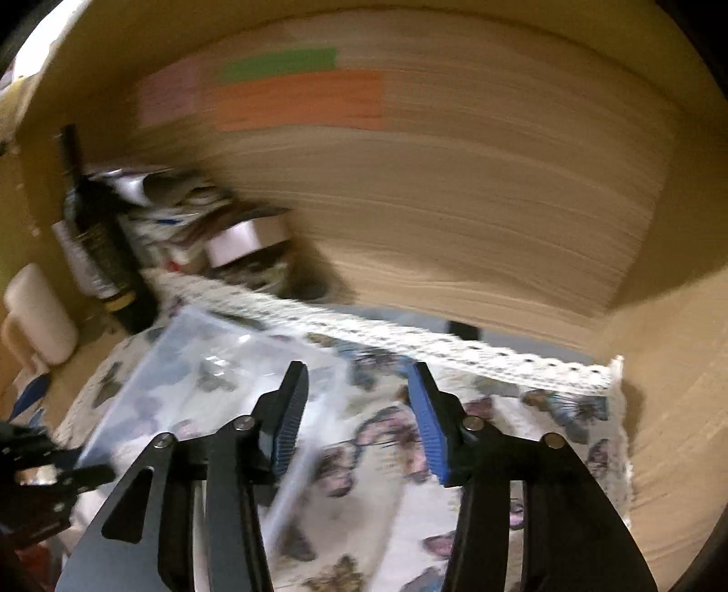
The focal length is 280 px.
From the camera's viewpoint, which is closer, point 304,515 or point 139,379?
point 304,515

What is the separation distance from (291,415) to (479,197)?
258mm

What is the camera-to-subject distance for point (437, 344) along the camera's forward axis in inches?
10.81

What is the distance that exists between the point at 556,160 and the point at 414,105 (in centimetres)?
14.3

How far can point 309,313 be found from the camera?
29.0 cm

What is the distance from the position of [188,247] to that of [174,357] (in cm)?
12.7

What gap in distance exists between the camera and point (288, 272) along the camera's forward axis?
0.328 m

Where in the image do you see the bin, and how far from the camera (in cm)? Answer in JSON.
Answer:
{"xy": [196, 364], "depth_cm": 26.4}

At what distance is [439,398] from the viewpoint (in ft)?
0.311

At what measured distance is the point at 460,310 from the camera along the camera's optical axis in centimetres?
33.8

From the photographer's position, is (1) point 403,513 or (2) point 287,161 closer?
(1) point 403,513

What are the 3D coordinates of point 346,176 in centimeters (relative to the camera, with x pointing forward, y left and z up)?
(27.7, 1.1, 13.4)

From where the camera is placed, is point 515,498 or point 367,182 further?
point 367,182

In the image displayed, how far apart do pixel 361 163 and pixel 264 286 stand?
16.9 cm

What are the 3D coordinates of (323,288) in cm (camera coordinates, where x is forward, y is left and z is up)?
(35.2, 4.1, 1.8)

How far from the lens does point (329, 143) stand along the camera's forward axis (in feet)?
0.842

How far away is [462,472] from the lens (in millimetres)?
62

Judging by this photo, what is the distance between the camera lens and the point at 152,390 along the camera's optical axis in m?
0.234
